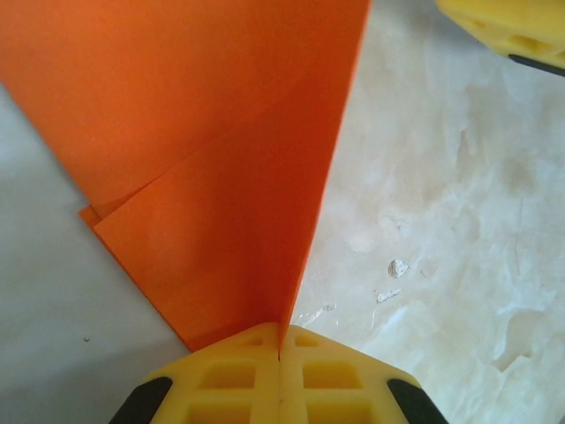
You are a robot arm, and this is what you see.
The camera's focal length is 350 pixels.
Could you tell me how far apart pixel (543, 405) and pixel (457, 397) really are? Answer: 8.4 centimeters
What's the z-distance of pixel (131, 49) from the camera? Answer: 7.4 centimeters
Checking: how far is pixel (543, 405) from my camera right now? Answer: 18.5 centimeters
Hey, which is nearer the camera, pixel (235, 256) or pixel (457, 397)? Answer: Pixel (235, 256)
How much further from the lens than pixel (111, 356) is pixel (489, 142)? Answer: 6.8 centimeters
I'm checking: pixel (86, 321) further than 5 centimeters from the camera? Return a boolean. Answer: True
